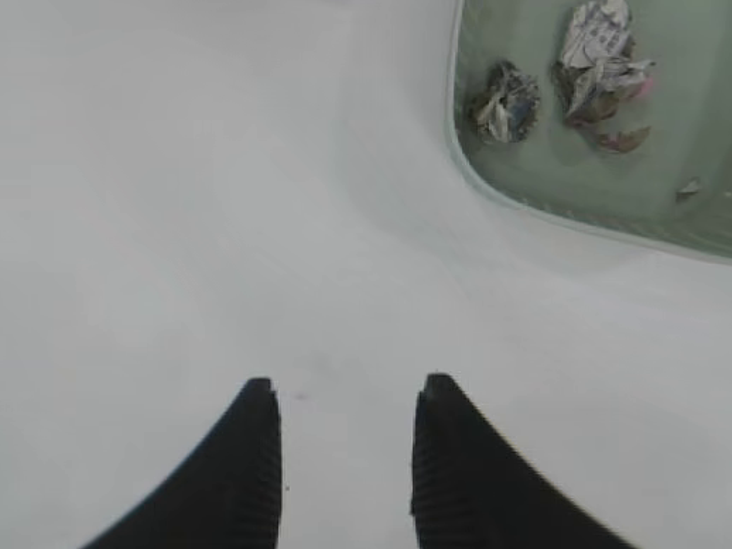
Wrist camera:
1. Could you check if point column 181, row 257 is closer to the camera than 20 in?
yes
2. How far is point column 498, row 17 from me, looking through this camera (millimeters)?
320 mm
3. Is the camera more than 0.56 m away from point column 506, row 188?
no
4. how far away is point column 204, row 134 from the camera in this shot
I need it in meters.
0.329 m
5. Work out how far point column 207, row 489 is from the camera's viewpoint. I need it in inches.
3.2 in
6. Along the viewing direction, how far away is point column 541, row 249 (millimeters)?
327 mm
